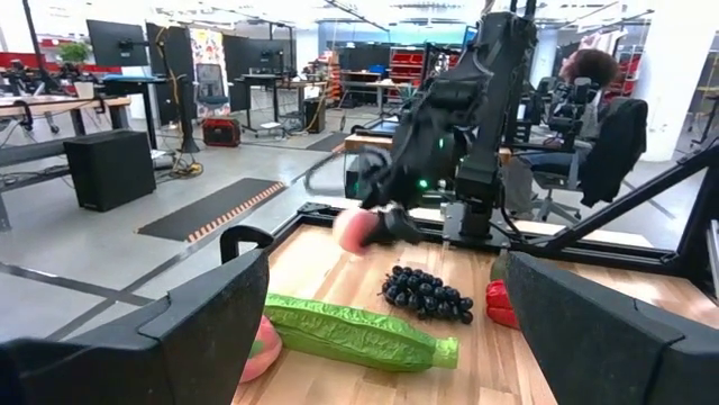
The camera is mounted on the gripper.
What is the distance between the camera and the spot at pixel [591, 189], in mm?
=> Depth: 1490 mm.
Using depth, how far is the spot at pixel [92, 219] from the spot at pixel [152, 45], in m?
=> Somewhere around 2.158 m.
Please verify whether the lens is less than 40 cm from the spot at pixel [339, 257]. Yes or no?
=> No.
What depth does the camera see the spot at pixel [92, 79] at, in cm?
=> 335.6 cm.
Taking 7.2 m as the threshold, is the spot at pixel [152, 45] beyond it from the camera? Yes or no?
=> No.
